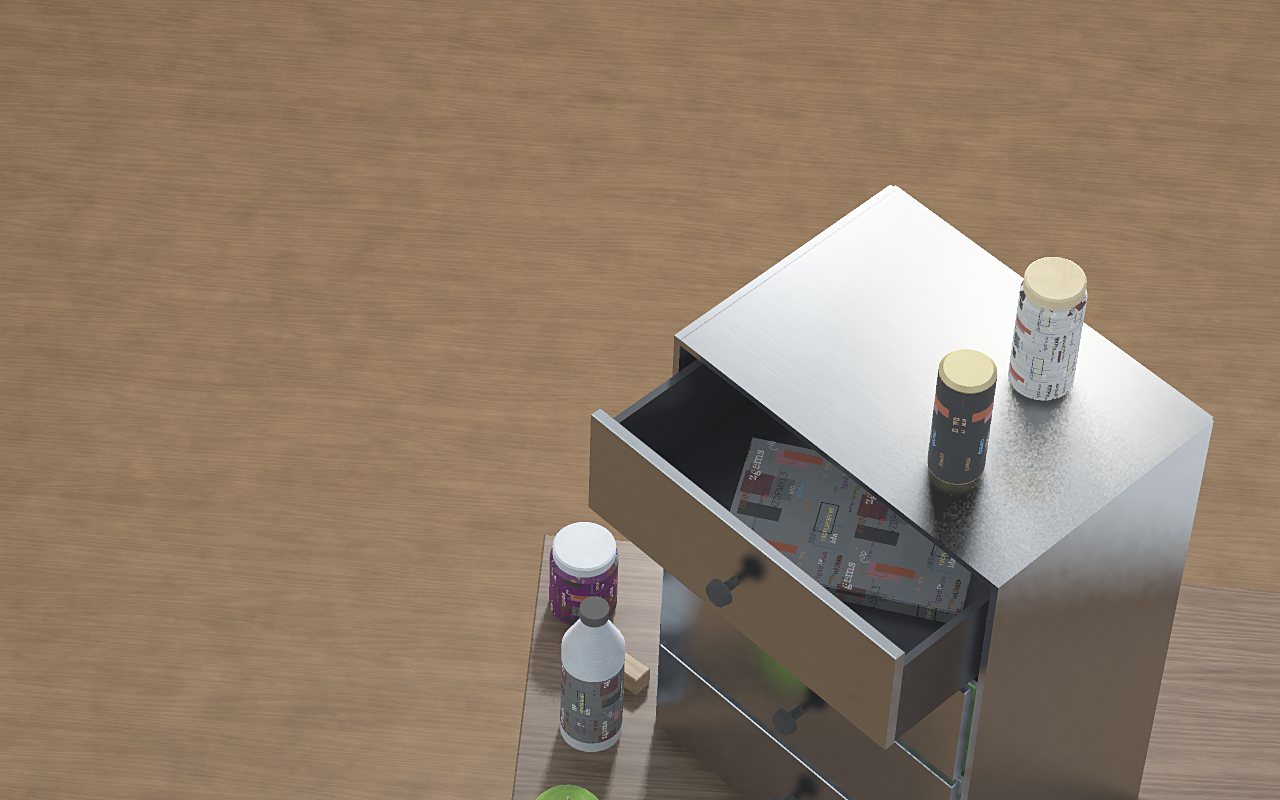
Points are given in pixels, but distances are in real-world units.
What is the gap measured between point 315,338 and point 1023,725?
2.115 meters

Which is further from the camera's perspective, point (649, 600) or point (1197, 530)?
point (1197, 530)

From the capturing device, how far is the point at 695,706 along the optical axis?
4.167m

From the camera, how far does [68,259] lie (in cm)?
586.5

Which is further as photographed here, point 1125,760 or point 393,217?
point 393,217

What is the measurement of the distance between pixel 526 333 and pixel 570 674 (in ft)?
5.516

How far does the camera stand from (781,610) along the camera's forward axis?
370.0 cm

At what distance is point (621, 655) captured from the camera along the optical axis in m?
4.148

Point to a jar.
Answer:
(1048, 328)

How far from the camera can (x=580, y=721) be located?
420.4 centimetres

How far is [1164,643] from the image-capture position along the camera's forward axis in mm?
4016

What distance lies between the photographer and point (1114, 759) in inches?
161.52

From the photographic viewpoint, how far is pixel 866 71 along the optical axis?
616.9cm

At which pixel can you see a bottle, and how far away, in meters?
(592, 679), 4.147 meters

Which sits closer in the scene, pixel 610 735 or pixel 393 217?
pixel 610 735

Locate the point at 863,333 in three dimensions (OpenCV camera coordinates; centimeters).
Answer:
(21.1, -6.3, 383.7)

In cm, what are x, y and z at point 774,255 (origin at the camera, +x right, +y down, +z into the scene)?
(19.5, -21.0, 590.7)

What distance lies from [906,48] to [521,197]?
67.0 centimetres

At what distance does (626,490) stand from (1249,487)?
2027 mm
